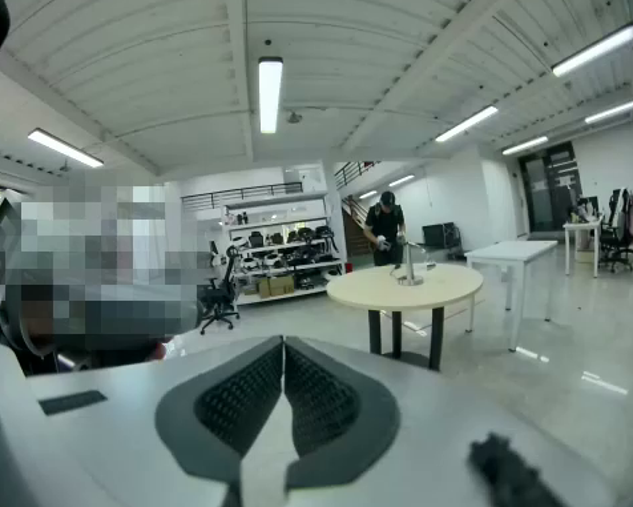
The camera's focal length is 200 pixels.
- measured distance the lamp seen at 408,269 to pixel 463,160: 5.25 metres
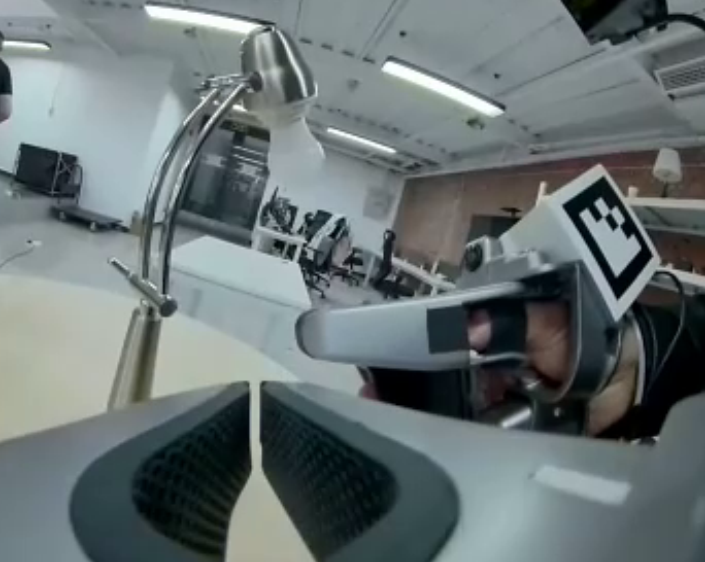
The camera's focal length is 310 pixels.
- measured distance pixel 334,190 to pixel 186,377: 4.69 metres
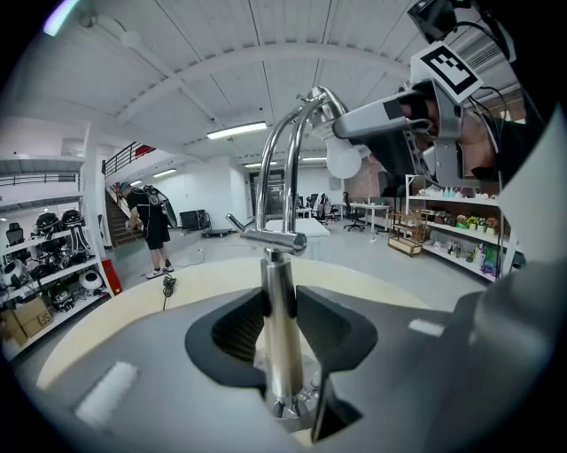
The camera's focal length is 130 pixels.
- measured distance pixel 324,212 to pixel 189,219: 4.49 metres
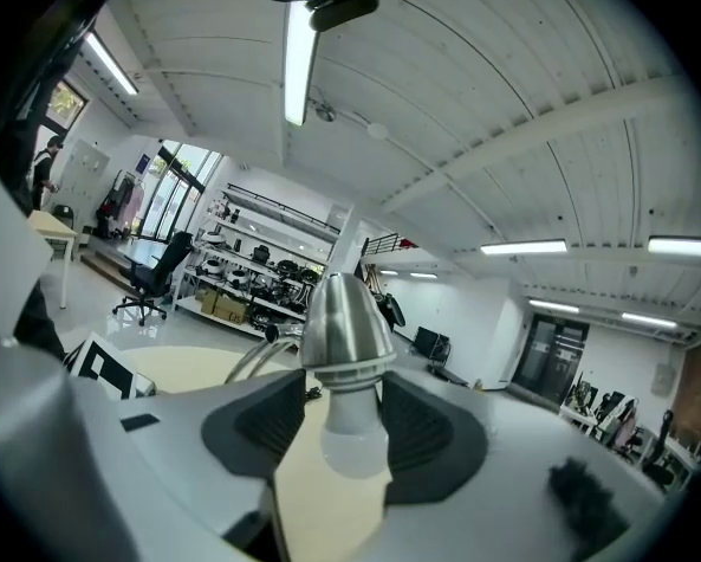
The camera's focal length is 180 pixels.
- measured distance pixel 274,276 to pixel 212,178: 7.61 metres
